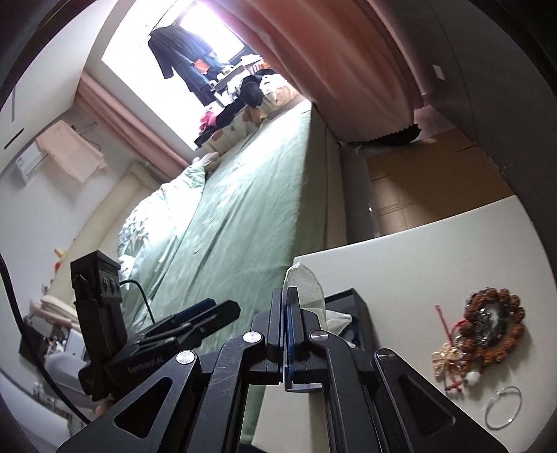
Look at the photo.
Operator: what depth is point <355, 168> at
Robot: 1.24 m
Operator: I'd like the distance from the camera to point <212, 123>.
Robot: 1.78 m
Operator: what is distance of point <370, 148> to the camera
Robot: 1.26 m
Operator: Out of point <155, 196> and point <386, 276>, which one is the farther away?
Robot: point <155, 196>
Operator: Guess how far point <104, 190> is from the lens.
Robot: 1.72 m
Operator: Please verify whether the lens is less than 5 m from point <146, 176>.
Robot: yes
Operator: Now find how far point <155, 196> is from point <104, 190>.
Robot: 1.12 m
